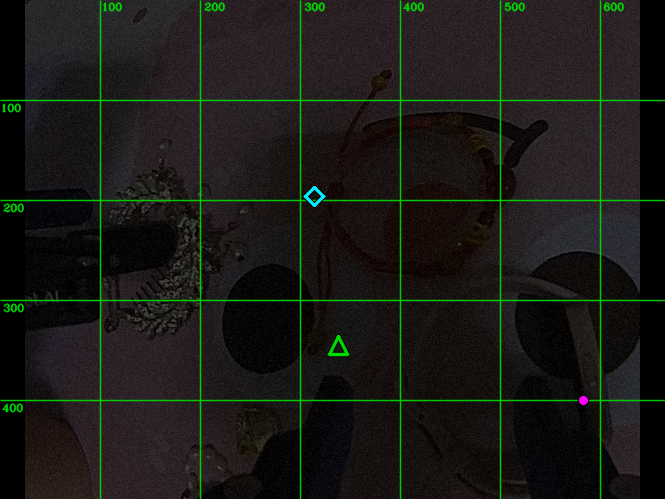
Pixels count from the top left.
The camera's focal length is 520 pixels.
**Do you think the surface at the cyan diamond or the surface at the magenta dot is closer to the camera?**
surface at the magenta dot

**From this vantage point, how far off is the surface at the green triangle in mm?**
180

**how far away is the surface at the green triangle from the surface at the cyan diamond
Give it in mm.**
59

